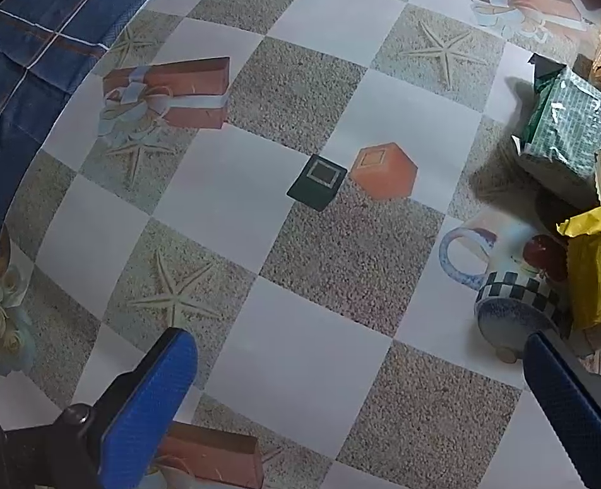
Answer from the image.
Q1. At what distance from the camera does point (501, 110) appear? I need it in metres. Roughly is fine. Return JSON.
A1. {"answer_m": 0.18}

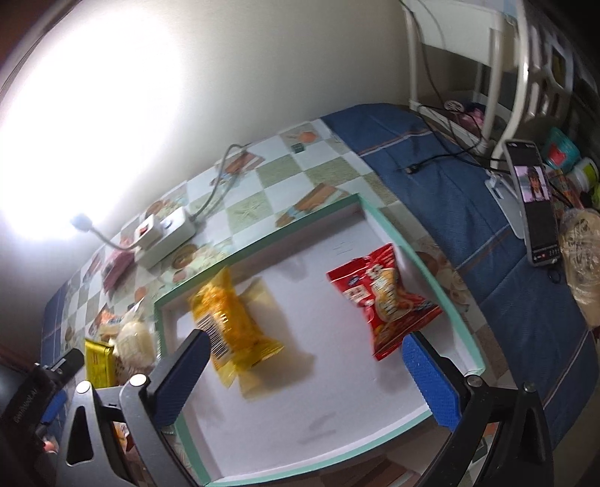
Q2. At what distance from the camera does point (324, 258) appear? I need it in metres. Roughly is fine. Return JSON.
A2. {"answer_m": 0.26}

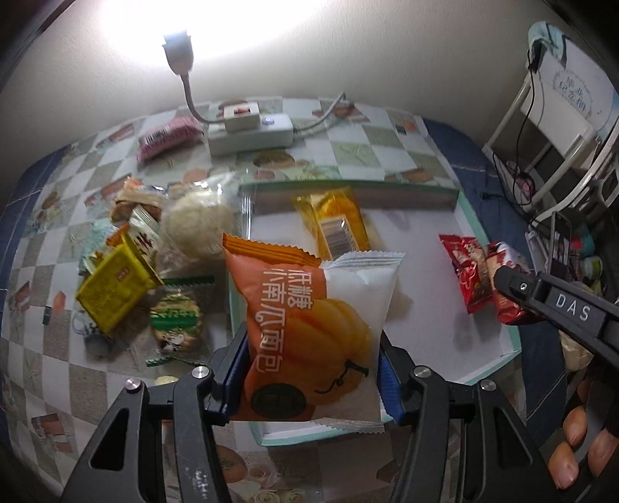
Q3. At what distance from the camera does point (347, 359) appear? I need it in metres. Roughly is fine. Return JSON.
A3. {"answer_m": 0.09}

